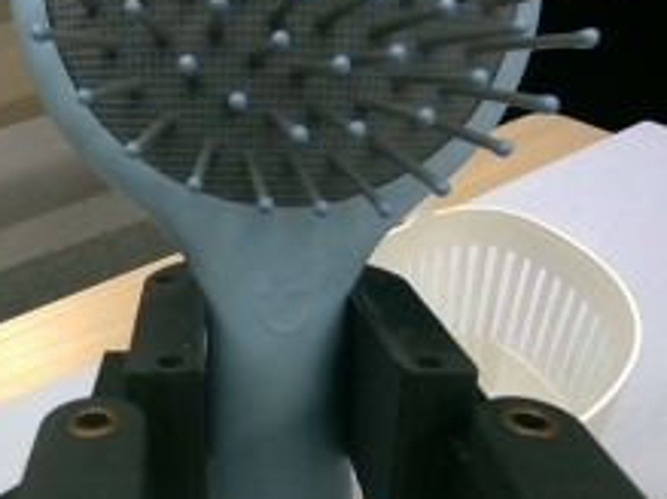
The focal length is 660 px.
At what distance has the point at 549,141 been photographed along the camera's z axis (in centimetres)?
62.3

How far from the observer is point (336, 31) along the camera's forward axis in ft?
0.267

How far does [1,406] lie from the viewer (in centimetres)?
34.4

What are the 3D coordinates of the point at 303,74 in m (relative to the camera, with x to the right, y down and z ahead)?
(-0.004, -0.021, 0.081)

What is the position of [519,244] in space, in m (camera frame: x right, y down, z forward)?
(0.080, -0.002, 0.309)

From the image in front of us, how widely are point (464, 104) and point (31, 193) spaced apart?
2087 millimetres

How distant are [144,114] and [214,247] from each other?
19 millimetres

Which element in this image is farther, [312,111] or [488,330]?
[488,330]

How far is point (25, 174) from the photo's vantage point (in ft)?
6.681

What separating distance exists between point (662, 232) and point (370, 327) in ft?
1.442

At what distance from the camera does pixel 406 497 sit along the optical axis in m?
0.081

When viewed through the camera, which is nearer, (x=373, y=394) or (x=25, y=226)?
(x=373, y=394)

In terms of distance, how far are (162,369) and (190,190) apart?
0.021 metres

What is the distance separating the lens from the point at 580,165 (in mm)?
550

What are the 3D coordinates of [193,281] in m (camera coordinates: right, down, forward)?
(-0.022, 0.005, 0.101)

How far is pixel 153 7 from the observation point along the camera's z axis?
0.077m

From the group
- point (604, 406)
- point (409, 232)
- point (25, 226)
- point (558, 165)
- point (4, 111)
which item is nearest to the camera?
point (604, 406)

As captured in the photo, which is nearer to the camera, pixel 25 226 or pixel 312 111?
pixel 312 111

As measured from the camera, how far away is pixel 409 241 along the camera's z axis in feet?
1.027

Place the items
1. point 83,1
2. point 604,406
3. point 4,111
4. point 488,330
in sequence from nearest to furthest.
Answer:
point 83,1 < point 604,406 < point 488,330 < point 4,111

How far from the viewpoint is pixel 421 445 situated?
3.15 inches

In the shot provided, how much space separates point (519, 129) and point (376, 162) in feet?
1.941
